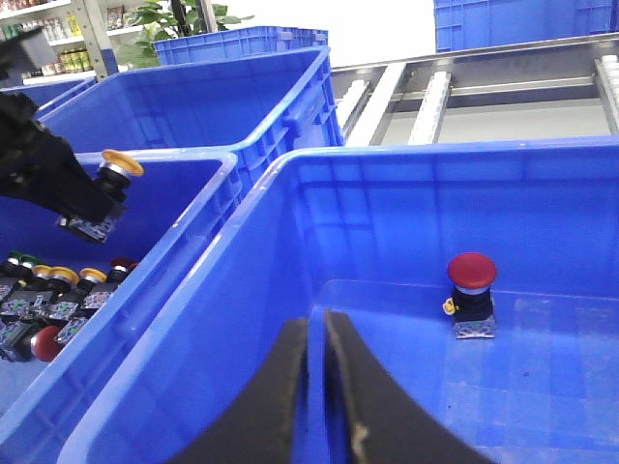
How wide should I open the fingers to get around the red button near [471, 271]? Reply in plain English.
Answer: The true width of the red button near [471, 271] is 34 mm.
